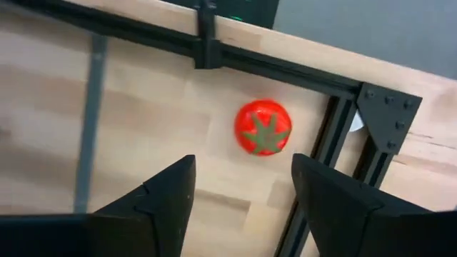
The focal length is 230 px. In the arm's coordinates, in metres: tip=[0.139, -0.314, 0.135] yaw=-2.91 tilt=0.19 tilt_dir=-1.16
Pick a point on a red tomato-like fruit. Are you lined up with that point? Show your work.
Red tomato-like fruit: pixel (262, 120)
Spot straight below the gripper: (242, 128)
Offset right in the picture ≈ 0.017 m
Offset up in the picture ≈ 0.008 m
Picture right, in the arm's axes = (cos(yaw), sin(yaw)) = (cos(-2.91), sin(-2.91)) = (-0.973, -0.230)
Picture up, in the arm's axes = (-sin(yaw), cos(yaw)) = (0.230, -0.973)
Move = offset right × picture right + offset up × picture up = 0.017 × (-0.973, -0.230) + 0.008 × (0.230, -0.973) = (-0.015, -0.012) m
New position = tip + move = (0.139, -0.314) + (-0.015, -0.012) = (0.124, -0.326) m
Length of the move = √((-0.015)² + (-0.012)²) = 0.019 m
Lined up (within 0.02 m)? 0.019 < 0.02, so yes
